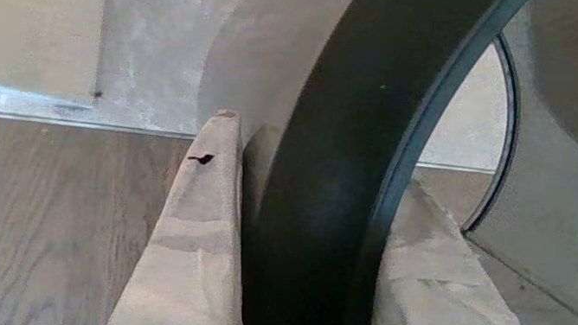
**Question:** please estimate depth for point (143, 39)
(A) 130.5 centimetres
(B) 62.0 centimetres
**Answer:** (B) 62.0 centimetres

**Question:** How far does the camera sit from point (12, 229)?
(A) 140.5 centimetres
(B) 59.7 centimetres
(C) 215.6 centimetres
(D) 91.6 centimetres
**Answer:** (B) 59.7 centimetres

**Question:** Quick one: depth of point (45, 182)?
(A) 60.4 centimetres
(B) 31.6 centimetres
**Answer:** (A) 60.4 centimetres

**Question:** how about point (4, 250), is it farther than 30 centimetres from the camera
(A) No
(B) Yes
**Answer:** (B) Yes

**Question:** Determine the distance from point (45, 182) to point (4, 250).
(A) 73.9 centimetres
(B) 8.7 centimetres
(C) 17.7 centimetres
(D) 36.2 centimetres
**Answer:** (B) 8.7 centimetres

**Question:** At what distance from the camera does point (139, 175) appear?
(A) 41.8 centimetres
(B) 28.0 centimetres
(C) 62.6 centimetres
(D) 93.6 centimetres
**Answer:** (C) 62.6 centimetres

